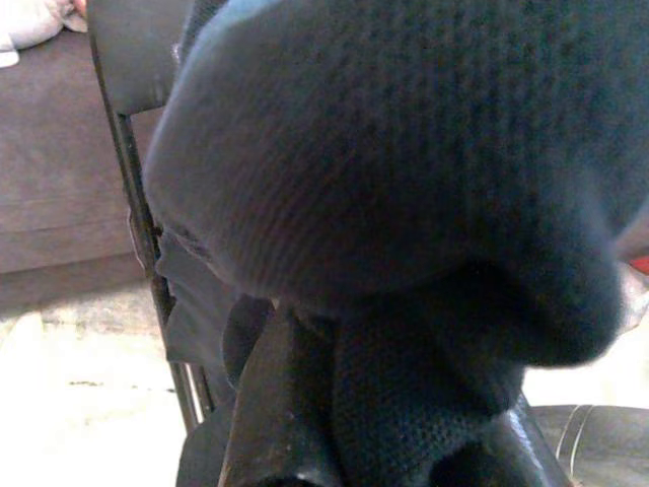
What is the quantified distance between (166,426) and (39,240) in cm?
39.9

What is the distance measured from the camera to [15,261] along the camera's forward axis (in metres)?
0.589

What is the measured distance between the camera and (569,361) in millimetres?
56

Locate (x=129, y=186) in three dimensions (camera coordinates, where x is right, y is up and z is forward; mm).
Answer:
(-206, 60, 425)

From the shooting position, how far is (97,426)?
72.8 centimetres

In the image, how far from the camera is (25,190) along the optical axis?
0.528 m

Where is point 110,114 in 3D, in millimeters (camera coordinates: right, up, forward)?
(-210, 126, 393)

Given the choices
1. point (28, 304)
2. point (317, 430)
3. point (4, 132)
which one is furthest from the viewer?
point (28, 304)

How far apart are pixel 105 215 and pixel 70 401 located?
393 mm

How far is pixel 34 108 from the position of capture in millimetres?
542

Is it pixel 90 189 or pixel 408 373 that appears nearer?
pixel 408 373

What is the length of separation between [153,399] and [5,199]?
0.434 meters

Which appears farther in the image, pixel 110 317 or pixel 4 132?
pixel 110 317

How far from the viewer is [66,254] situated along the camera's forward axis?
2.039ft

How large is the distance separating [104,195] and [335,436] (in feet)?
1.988

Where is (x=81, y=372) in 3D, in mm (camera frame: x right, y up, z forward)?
(-466, -246, 773)

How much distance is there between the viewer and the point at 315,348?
6.0cm

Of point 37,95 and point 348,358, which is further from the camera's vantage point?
point 37,95

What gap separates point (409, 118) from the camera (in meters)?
0.053

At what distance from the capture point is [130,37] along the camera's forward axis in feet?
1.218

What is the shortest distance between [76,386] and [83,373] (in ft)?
0.077

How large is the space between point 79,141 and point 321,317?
600mm

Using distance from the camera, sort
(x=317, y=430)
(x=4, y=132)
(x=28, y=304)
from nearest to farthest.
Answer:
(x=317, y=430), (x=4, y=132), (x=28, y=304)
